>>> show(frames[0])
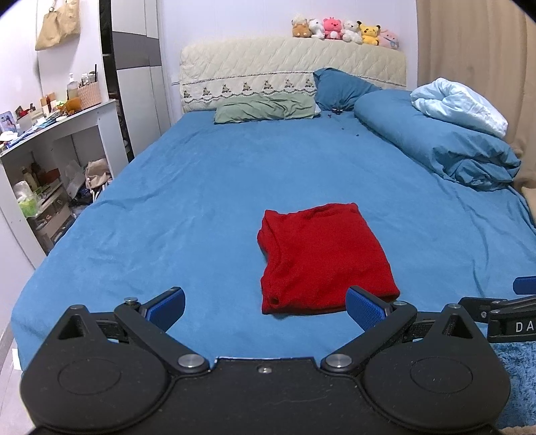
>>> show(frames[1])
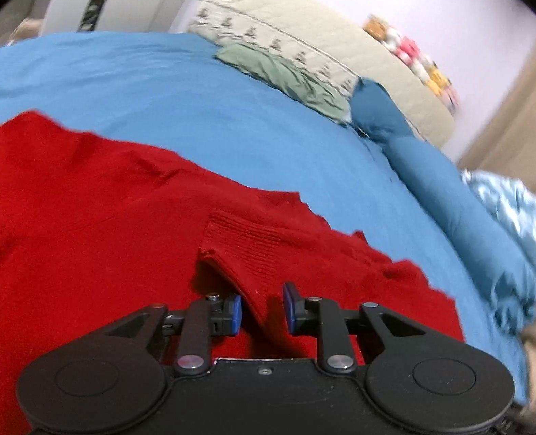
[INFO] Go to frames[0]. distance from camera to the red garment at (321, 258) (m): 0.436
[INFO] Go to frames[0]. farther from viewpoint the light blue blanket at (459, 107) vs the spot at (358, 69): spot at (358, 69)
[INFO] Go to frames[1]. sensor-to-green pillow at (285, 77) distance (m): 0.955
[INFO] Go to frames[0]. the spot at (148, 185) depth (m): 0.765
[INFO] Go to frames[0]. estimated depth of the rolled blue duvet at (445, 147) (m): 0.649
